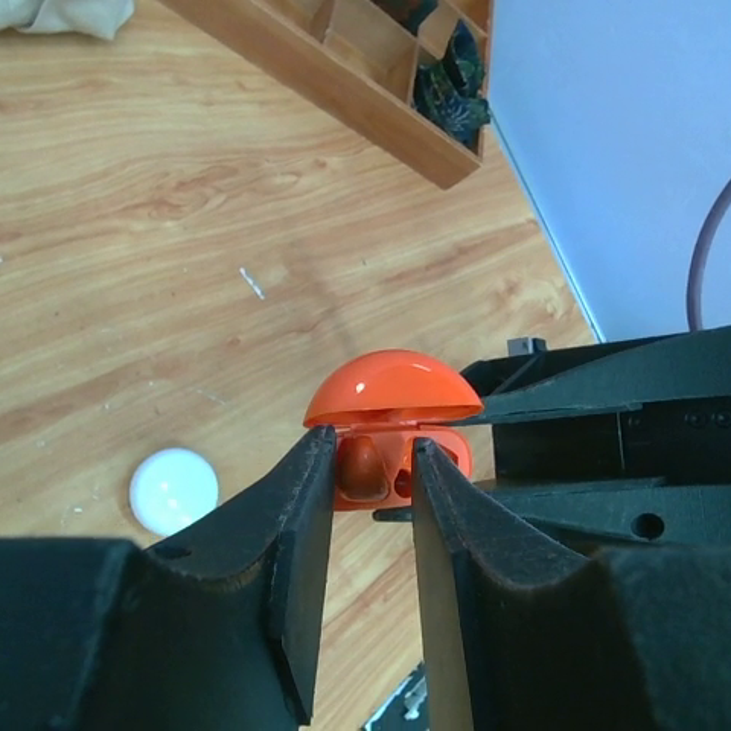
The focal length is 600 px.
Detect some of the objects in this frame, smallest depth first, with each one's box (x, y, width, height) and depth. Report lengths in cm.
1. white round disc: [129, 448, 89, 90], 33.0 cm
2. wooden compartment box: [163, 0, 330, 187], 54.0 cm

